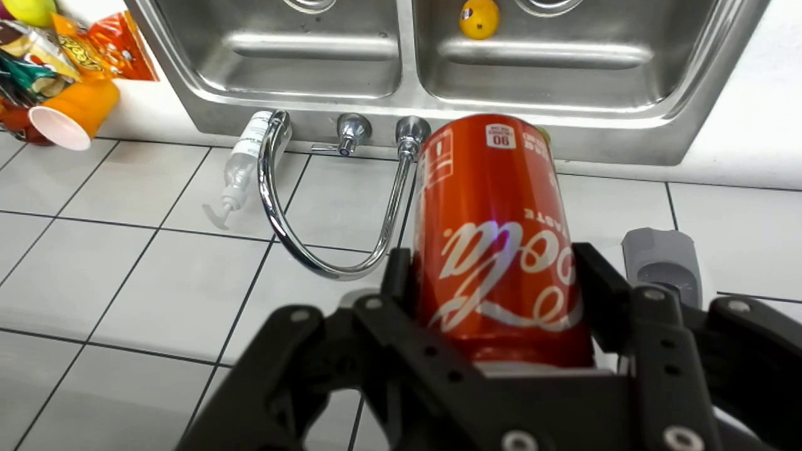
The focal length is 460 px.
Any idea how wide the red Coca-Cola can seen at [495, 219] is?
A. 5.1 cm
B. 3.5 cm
A

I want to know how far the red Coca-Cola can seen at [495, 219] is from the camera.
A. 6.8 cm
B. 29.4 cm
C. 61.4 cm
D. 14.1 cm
D

